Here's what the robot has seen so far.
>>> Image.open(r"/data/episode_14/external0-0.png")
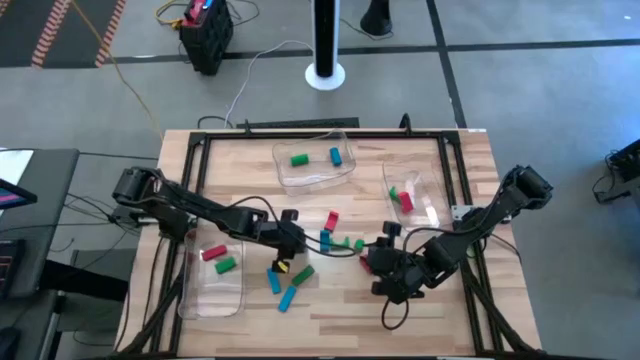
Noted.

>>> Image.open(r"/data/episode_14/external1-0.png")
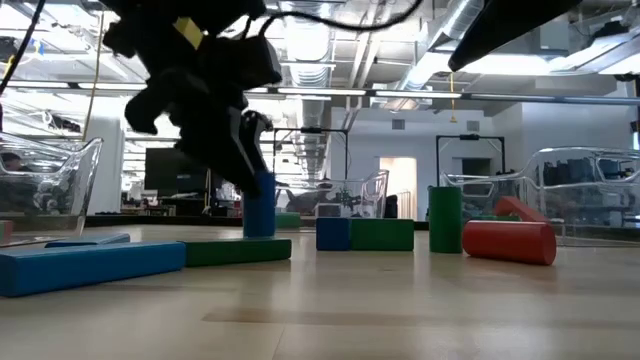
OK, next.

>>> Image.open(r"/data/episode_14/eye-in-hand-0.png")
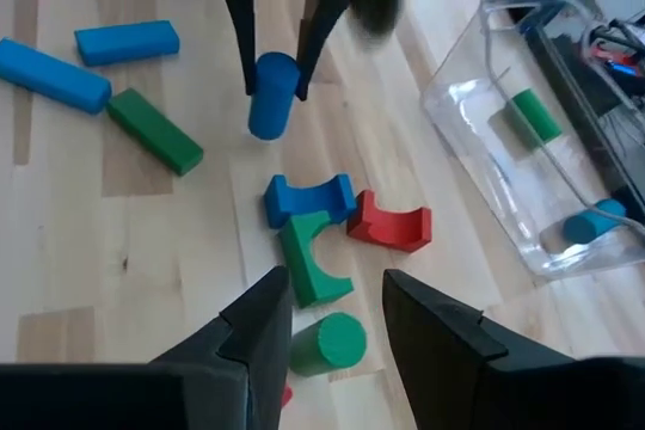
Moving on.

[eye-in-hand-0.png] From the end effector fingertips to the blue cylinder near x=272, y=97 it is 18.9 cm.
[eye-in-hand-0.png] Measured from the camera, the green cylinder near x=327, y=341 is 20.7 cm away.
